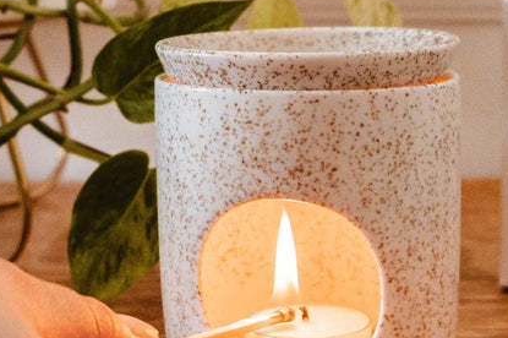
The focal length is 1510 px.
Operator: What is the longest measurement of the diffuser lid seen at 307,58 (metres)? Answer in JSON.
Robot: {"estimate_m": 0.086}
